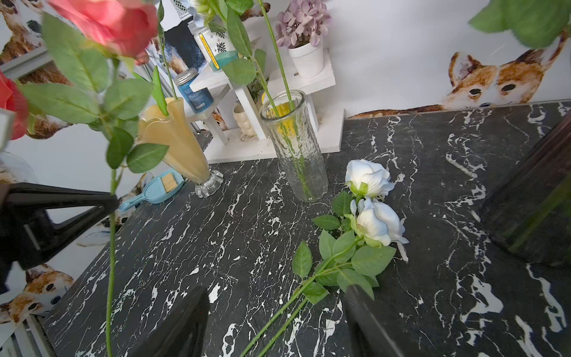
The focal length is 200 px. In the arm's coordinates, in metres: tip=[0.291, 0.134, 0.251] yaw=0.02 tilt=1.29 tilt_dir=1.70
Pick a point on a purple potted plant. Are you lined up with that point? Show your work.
Purple potted plant: at (304, 21)
Going straight down, the gripper lands: below the picture
Gap right in the picture ~ 0.059 m
Gap up in the picture ~ 0.381 m
Picture right, in the arm's axes = (cos(yaw), sin(yaw)) = (cos(0.02), sin(0.02)) = (1.000, 0.020)
Picture up, in the arm's axes = (-sin(yaw), cos(yaw)) = (-0.020, 1.000)
Move = gap right * picture right + gap up * picture up = 0.059 * (1.000, 0.020) + 0.381 * (-0.020, 1.000) = (0.051, 0.382) m
Goal = tip + move = (0.291, 0.134) + (0.051, 0.382) = (0.342, 0.516) m
Distance to move = sqrt(0.051**2 + 0.382**2) = 0.385 m
Lined up (within 0.02 m)? 0.385 >= 0.02, so no
